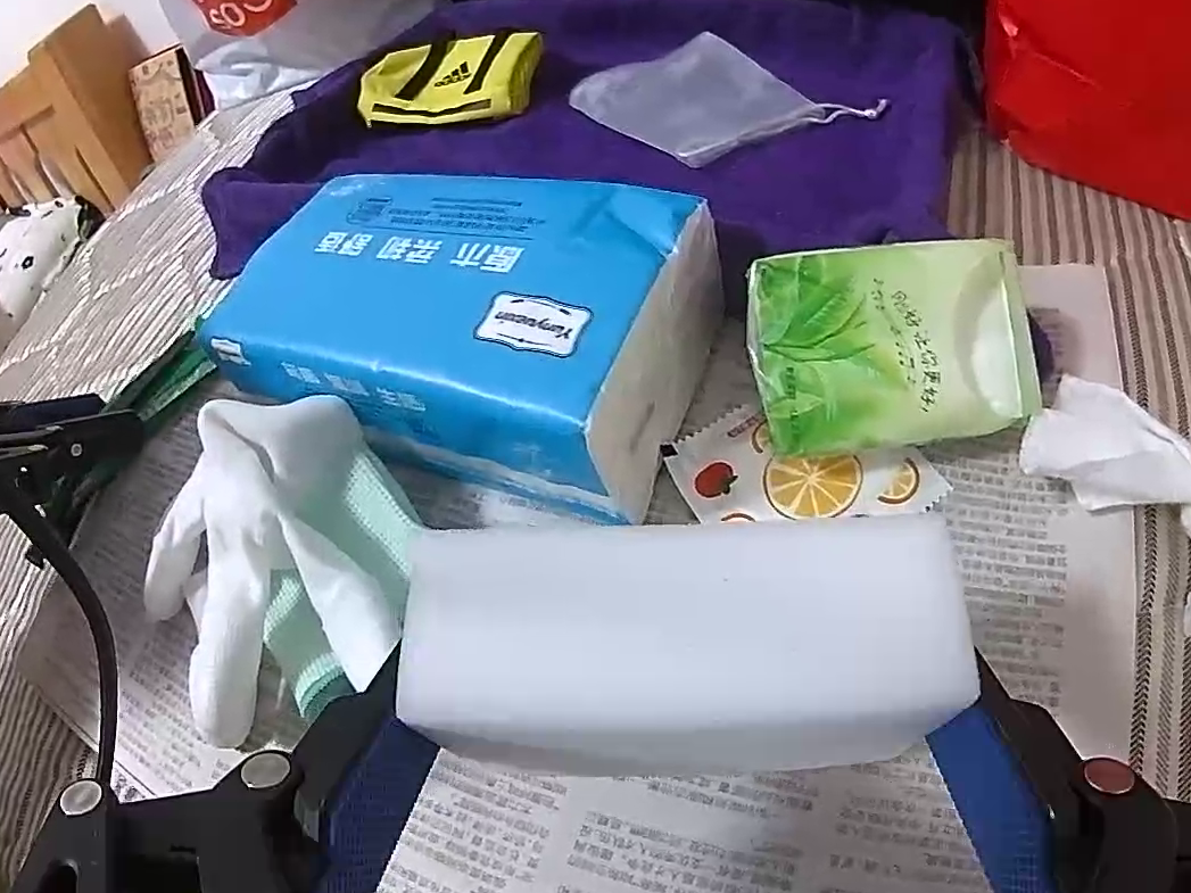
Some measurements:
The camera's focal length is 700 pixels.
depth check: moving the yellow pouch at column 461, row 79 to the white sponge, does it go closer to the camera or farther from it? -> Closer.
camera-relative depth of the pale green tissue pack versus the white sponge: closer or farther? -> Farther.
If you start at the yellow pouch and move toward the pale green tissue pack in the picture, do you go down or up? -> Down.
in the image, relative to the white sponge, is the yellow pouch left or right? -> Left.
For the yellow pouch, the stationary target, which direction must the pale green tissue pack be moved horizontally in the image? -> Left.
